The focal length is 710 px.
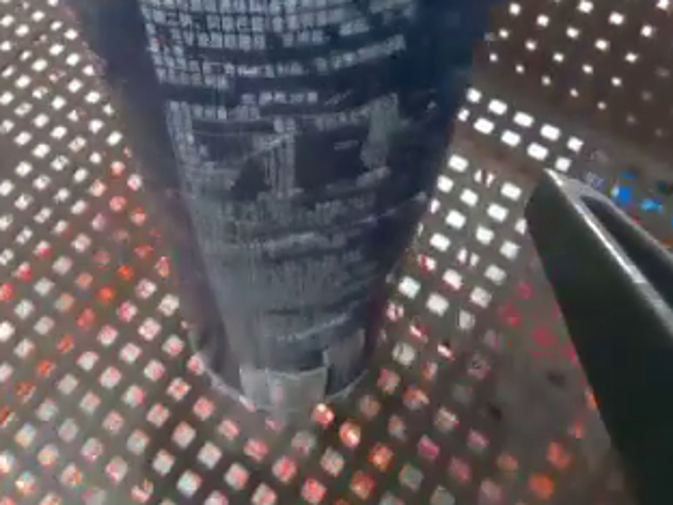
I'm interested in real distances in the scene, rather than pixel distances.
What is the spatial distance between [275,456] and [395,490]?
0.04 m

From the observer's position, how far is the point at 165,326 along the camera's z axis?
0.886 feet

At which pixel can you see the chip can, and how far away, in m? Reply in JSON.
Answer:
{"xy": [283, 115], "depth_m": 0.118}

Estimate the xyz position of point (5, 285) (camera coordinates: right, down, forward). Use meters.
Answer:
(-0.134, 0.014, 0.271)

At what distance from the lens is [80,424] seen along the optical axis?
0.834ft

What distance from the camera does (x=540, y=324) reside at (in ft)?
0.91

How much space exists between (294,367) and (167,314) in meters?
0.07

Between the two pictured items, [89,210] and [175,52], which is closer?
[175,52]

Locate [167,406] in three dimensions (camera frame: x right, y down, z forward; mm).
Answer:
(-62, 57, 259)

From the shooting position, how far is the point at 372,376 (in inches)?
10.63

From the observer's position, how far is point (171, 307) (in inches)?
10.74

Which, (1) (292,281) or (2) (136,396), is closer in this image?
(1) (292,281)

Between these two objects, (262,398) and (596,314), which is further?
(262,398)

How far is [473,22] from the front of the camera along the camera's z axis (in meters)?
0.12

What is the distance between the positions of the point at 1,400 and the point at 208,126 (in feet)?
0.61

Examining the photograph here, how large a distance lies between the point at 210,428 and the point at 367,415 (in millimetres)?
57

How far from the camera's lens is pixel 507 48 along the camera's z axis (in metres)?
0.31

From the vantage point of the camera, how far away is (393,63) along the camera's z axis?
0.374 feet
